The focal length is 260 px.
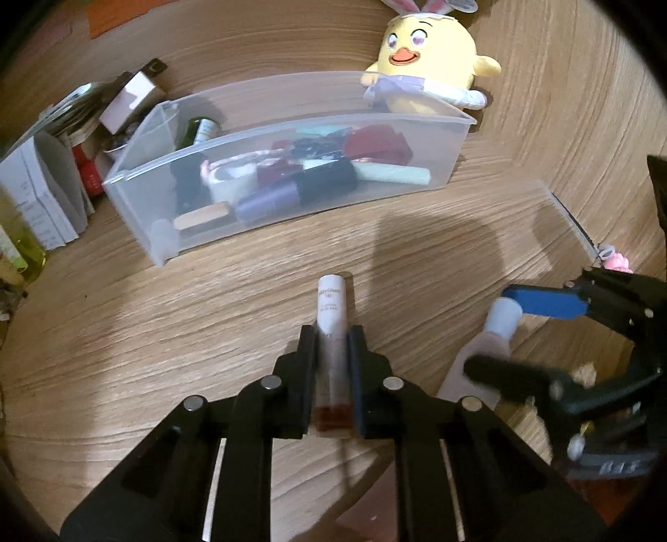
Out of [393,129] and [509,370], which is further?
[393,129]

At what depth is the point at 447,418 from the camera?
0.208ft

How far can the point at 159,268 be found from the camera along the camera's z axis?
6.05 inches

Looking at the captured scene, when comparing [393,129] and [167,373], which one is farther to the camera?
[393,129]

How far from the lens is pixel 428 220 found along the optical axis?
0.616ft

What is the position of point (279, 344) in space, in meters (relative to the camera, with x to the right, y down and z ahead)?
(-0.028, 0.039, 0.128)

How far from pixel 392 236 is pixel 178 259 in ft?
0.51

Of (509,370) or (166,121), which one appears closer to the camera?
(509,370)

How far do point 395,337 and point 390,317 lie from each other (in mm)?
12

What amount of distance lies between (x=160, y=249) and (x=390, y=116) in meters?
0.17

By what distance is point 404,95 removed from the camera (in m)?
0.22

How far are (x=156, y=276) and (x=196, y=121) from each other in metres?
0.14

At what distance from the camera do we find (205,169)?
0.394 ft

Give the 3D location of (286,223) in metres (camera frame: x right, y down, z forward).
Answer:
(-0.034, -0.033, 0.181)

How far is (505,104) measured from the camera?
0.810 ft

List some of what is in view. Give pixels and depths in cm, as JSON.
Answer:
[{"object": "slim pale tube", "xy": [332, 309], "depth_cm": 12.8}, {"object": "wooden bench", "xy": [167, 334], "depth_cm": 12.6}]

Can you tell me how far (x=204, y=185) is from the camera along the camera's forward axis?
128 millimetres

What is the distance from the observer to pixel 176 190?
0.12 metres
